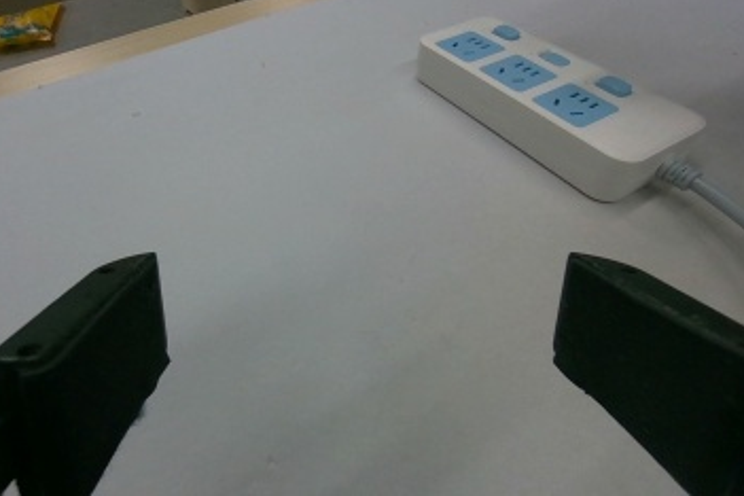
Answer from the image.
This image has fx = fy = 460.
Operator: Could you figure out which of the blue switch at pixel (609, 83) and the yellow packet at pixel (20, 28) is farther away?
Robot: The yellow packet.
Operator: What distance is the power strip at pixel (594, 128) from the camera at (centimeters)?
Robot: 24.0cm.
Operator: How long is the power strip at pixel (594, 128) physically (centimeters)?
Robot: 16.2cm.
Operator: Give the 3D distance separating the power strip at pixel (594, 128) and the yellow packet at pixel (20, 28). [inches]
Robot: 94.5in.
